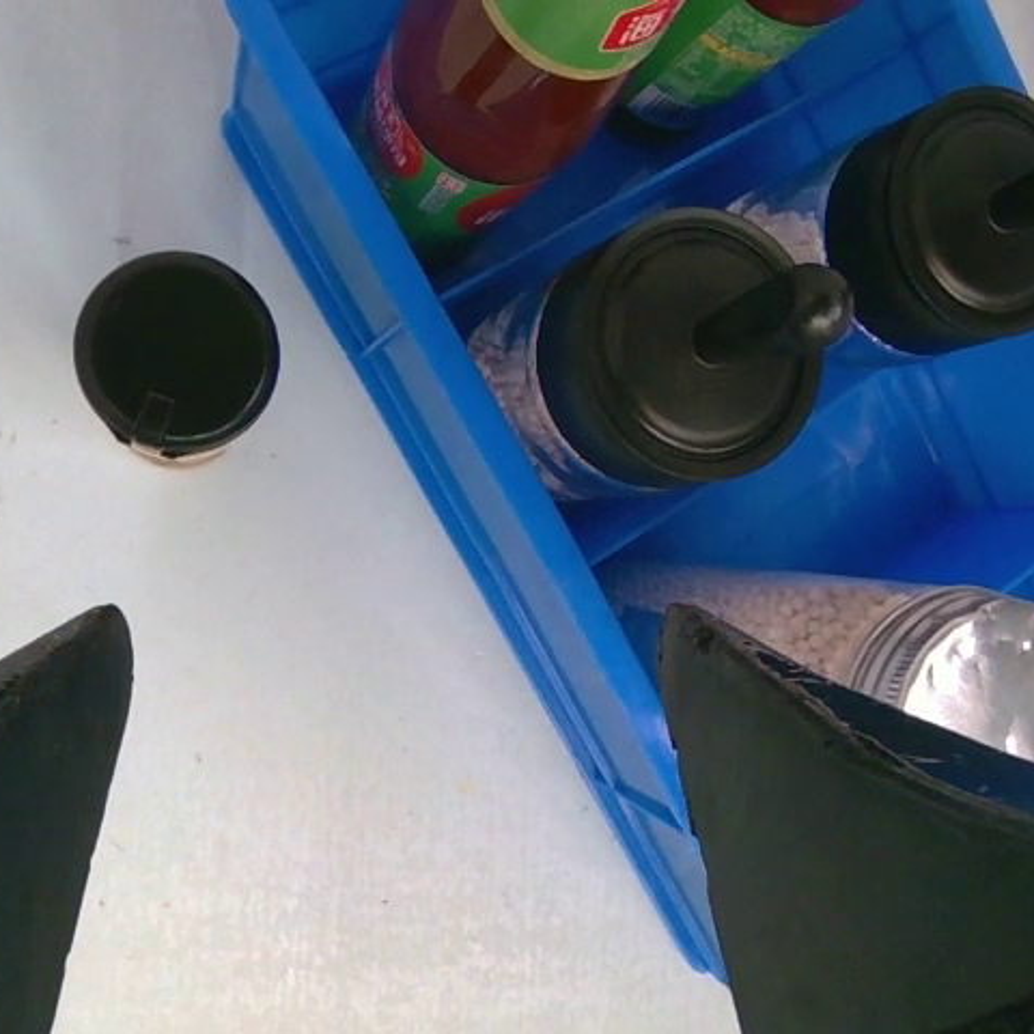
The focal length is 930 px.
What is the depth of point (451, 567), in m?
0.310
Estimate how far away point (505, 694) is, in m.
0.315
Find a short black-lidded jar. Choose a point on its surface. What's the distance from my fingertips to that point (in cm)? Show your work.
Where the fingertips would meet: pixel (393, 630), depth ≈ 14.9 cm
Short black-lidded jar: pixel (175, 356), depth ≈ 18.6 cm
Forward = object depth − fingertip depth = 18.6 − 14.9 = 3.7 cm
Right of the fingertips ≈ -4.4 cm
Down from the fingertips ≈ -5.1 cm
Distance = √(forward² + right² + down²) = √(3.7² + (-4.4)² + (-5.1)²) = 7.7 cm
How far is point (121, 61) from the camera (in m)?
0.284
